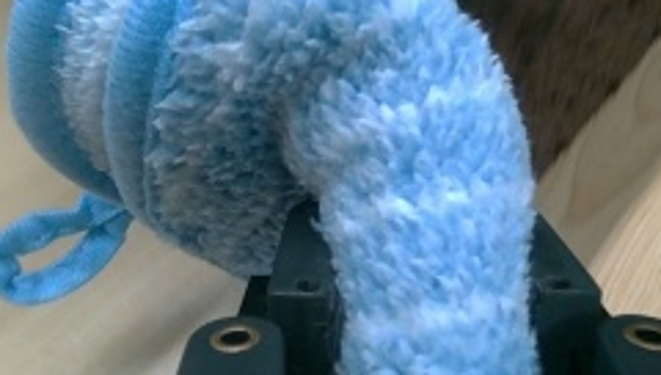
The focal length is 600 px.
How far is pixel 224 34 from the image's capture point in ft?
0.265

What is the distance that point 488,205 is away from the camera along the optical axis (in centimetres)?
7.5

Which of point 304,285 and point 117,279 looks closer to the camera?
point 304,285

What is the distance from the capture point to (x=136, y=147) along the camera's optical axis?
9.0cm

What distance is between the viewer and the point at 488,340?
70mm

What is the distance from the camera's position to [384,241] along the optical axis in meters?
0.075

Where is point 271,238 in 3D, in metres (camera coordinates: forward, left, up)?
(0.102, 0.010, -0.009)

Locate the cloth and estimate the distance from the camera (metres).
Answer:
(356,111), 0.077 metres

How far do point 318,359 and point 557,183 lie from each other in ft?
0.514

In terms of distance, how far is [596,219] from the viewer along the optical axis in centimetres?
20.0

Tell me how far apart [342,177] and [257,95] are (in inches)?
0.66

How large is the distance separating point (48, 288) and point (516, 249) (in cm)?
12.0

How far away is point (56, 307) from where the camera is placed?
0.602ft

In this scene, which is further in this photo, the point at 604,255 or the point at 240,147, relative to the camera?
the point at 604,255

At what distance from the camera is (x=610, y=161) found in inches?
8.39

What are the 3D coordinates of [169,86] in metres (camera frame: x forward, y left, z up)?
(0.084, 0.022, 0.014)

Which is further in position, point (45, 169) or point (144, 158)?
point (45, 169)

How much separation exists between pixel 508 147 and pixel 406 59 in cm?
1.8
